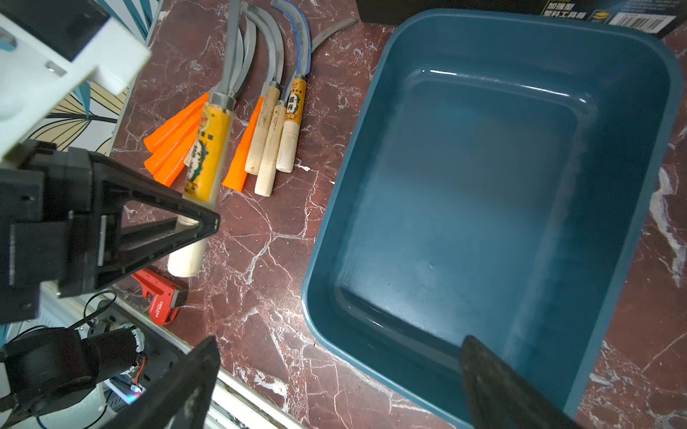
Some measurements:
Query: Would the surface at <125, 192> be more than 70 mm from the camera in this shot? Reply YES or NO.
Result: YES.
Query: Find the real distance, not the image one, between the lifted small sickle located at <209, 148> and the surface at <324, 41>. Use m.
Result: 0.289 m.
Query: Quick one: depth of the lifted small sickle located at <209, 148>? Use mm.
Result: 178 mm.
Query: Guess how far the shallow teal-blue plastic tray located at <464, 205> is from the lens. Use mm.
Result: 289 mm.
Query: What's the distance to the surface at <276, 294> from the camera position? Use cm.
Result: 34.8 cm.
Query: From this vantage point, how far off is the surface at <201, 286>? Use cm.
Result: 38.5 cm.
